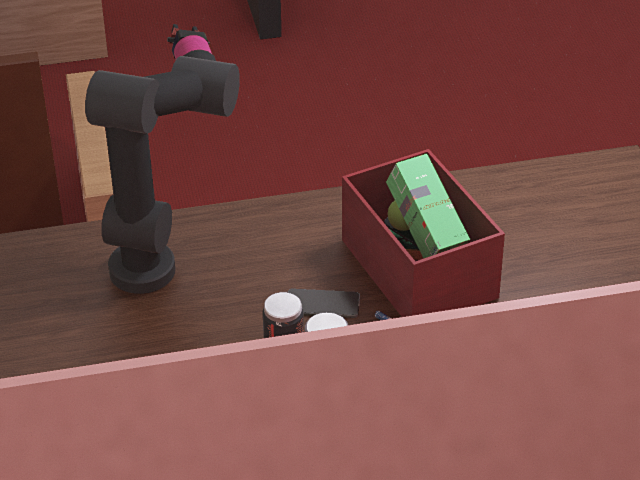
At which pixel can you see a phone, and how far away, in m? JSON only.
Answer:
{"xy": [328, 302], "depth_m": 3.171}

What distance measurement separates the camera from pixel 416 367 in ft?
8.117

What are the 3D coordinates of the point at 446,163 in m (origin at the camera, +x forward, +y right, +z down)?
(4.746, 0.376, -0.228)

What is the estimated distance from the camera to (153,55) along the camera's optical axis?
5.190 m

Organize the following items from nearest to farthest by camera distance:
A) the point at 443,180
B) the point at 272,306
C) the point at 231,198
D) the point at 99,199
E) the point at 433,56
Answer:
the point at 272,306 → the point at 443,180 → the point at 99,199 → the point at 231,198 → the point at 433,56

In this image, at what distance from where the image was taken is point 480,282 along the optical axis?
3132 millimetres

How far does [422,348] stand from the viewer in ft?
8.036

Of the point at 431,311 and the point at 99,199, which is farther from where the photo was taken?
the point at 99,199

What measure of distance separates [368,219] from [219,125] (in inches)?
71.60

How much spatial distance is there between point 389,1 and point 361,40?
25.6 centimetres

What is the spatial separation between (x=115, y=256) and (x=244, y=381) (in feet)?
2.945

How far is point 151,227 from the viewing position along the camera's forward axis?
3.111m

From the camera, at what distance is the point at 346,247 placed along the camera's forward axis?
3.309 m

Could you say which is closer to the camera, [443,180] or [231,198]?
[443,180]

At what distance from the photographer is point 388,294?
3.178 metres

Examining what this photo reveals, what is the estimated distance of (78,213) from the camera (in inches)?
180.57

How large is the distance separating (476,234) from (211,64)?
2.049 feet

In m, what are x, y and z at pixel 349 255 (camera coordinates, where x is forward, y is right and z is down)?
(3.290, 0.061, 0.032)
